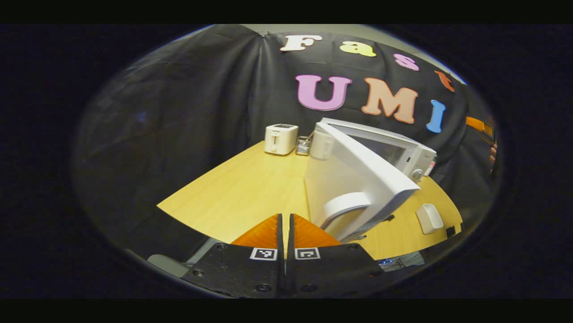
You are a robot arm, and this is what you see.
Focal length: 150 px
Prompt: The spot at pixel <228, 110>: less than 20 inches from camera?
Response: no

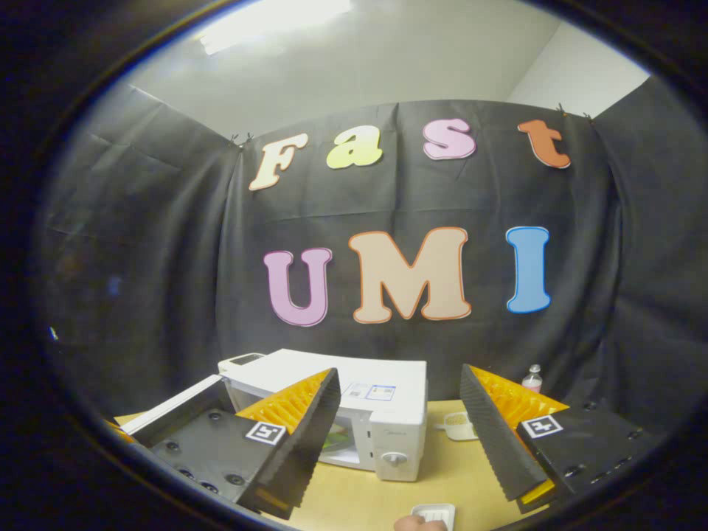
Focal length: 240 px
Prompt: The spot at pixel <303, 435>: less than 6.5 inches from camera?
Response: yes

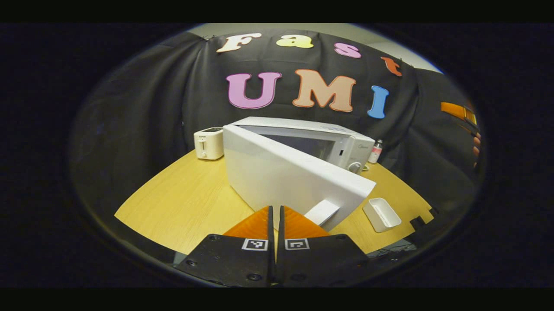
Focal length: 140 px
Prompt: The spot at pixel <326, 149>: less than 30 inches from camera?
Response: yes

